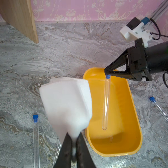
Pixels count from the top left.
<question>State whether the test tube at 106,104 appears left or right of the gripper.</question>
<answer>right</answer>
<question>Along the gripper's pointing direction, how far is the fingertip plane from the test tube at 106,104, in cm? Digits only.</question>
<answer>21</answer>
